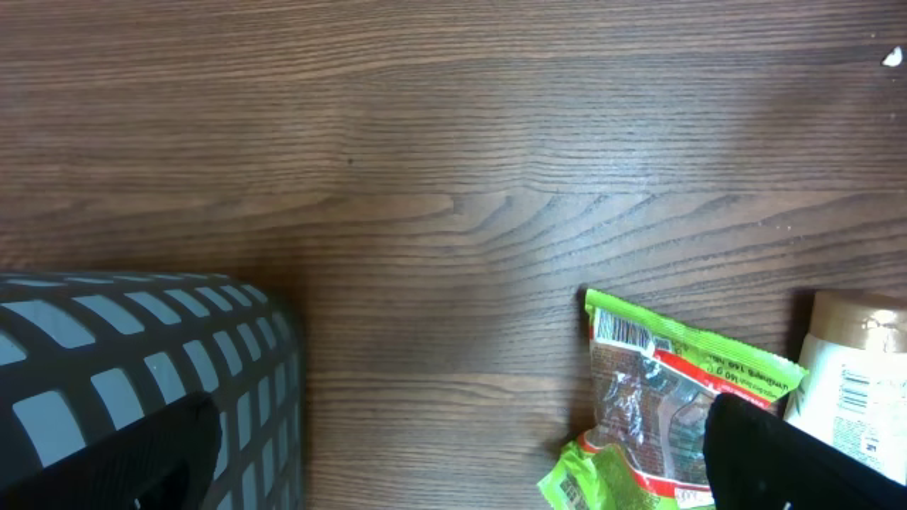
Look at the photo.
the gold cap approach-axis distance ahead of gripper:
15 cm
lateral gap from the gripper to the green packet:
13 cm right
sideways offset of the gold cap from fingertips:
23 cm right
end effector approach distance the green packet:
15 cm
